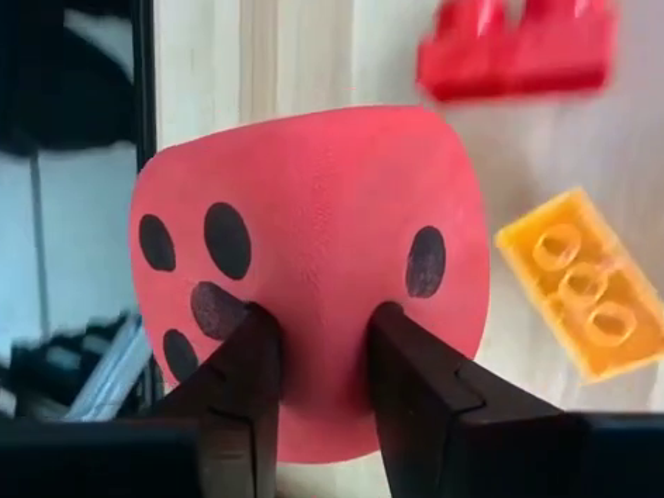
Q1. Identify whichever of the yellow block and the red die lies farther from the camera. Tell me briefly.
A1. Probably the yellow block.

